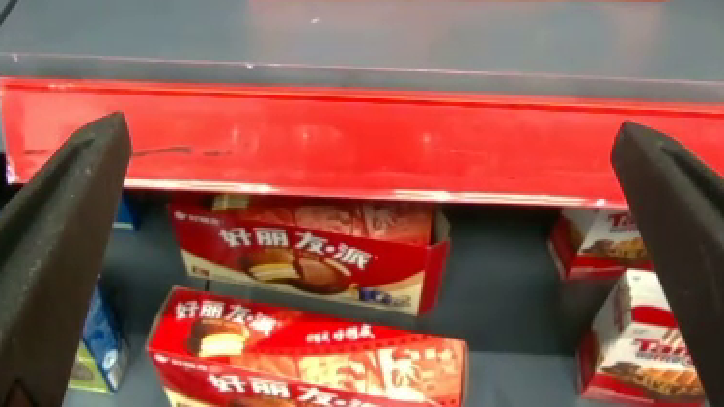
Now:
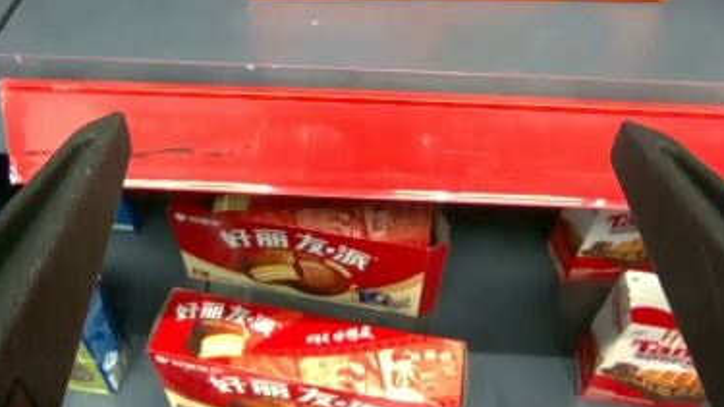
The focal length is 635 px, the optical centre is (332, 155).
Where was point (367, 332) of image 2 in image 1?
[367, 331]
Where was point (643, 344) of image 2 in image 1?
[644, 343]
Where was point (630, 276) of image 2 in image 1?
[631, 275]
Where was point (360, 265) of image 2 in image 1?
[359, 263]
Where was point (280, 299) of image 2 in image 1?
[281, 298]
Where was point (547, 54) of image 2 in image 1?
[548, 53]
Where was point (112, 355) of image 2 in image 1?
[112, 354]
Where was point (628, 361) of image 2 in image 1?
[629, 360]
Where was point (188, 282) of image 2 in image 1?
[188, 281]
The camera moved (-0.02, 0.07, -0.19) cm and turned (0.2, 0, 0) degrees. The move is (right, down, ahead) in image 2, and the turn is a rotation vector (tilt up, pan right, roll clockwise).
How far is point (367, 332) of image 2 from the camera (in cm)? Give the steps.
Match in image 1: (367, 331)
Lens distortion: small
Without the rotation = (367, 331) rotated by (-0.2, 0, 0) degrees = (367, 333)
Shift in y = 333 - 332 = 1 px, too small to triangulate
Depth ≈ 49.7 cm
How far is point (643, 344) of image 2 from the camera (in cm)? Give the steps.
Match in image 1: (644, 343)
Lens distortion: small
Without the rotation = (644, 343) rotated by (-0.2, 0, 0) degrees = (644, 345)
Shift in x = 644 - 643 = 1 px, too small to triangulate
Depth ≈ 50.2 cm
